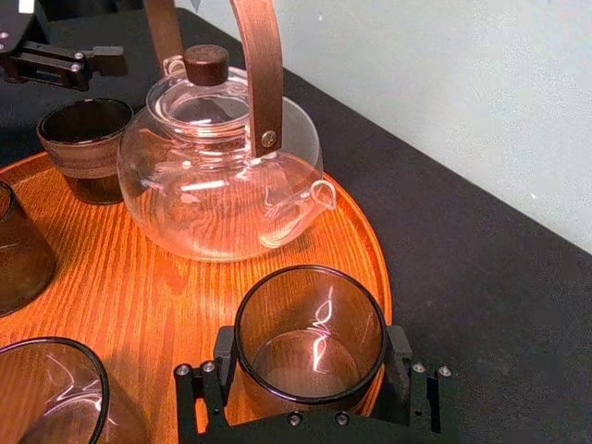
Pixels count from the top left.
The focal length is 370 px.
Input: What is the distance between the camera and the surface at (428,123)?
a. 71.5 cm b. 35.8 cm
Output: b.
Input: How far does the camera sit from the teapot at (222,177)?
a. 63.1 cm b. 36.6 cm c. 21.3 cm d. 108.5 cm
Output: c.
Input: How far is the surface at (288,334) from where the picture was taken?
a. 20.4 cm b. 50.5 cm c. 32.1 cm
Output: a.
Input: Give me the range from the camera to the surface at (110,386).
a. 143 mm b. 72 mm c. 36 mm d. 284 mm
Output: a.
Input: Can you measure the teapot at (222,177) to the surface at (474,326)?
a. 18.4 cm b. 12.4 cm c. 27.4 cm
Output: a.
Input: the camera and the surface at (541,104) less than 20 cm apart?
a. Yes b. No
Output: b.
